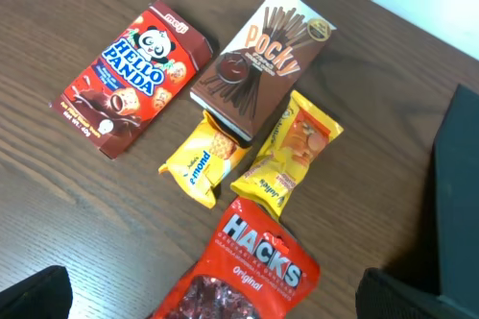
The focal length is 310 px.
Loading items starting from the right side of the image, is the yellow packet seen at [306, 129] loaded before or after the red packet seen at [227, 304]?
Before.

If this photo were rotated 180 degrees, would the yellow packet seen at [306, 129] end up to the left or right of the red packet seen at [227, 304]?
Left.

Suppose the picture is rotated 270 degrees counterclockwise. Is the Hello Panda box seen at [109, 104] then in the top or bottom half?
Top.

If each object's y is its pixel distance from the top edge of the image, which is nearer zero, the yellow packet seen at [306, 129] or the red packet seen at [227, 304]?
The yellow packet.

